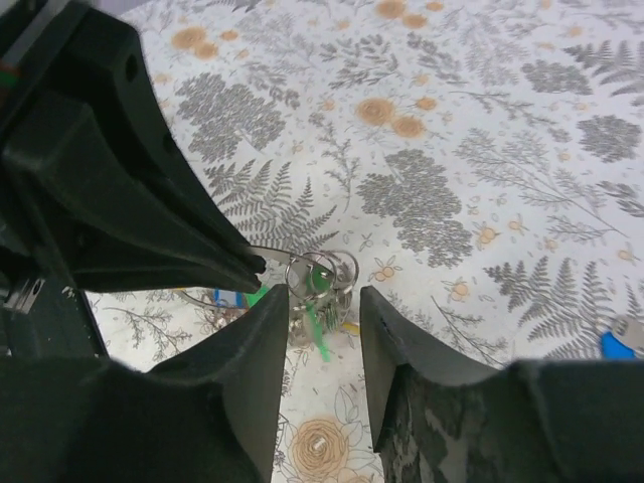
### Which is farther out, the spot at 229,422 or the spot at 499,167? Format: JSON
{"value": "spot at 499,167"}

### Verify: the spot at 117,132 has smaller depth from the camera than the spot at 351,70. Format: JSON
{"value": true}

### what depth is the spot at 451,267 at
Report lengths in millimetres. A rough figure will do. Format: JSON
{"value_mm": 331}

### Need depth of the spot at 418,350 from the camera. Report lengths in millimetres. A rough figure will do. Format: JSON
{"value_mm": 85}

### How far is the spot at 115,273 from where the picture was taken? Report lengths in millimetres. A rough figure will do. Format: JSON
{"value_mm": 168}

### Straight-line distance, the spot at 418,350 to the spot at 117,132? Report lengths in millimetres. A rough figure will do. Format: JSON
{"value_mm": 107}

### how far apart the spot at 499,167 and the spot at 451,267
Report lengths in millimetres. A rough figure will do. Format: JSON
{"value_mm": 118}

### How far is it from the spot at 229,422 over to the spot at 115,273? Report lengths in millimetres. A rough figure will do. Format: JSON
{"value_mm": 132}

